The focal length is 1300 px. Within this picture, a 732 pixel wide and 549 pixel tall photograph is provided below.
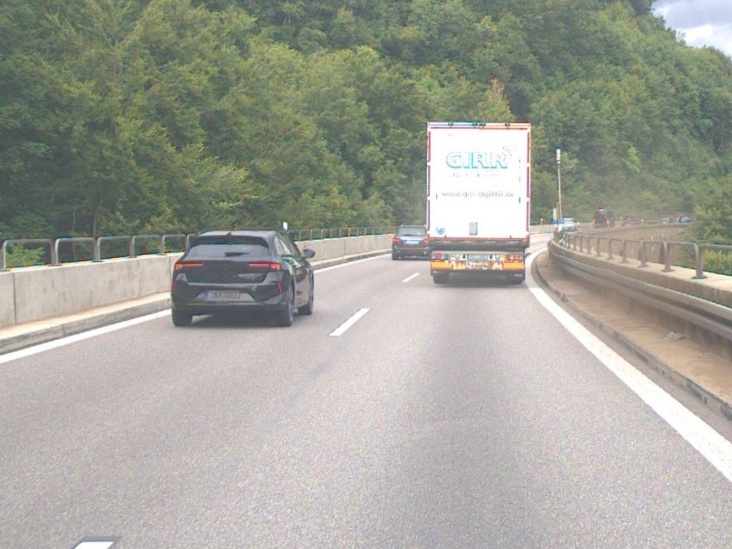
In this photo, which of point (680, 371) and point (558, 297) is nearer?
point (680, 371)

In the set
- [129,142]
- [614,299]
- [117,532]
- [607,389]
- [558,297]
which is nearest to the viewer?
[117,532]

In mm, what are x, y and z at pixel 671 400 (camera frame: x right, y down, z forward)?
(2643, 1047, 11099)

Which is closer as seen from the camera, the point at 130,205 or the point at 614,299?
the point at 614,299

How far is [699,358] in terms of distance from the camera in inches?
527

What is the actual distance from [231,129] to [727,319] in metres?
41.1

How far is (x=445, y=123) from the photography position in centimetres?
3102

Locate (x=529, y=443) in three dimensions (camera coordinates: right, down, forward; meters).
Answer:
(1.14, 1.12, 8.98)

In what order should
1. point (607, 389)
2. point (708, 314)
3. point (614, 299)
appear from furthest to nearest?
point (614, 299), point (708, 314), point (607, 389)

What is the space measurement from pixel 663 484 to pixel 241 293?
1079cm

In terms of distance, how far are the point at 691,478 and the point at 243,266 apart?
11155 mm

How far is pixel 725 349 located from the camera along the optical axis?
13.4 metres

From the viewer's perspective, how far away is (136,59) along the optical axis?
44408mm

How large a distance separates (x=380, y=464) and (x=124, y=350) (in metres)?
8.30

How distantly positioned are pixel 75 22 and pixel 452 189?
25.1m

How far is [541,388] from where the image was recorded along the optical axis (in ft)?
39.7

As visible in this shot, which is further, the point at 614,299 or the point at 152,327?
the point at 614,299

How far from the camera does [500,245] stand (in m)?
34.7

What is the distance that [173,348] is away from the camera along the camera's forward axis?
16.2 metres

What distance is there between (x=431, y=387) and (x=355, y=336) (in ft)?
19.1

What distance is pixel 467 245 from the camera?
34631 mm

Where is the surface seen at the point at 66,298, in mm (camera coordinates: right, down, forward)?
(-4572, 345, 20398)

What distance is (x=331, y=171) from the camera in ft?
229
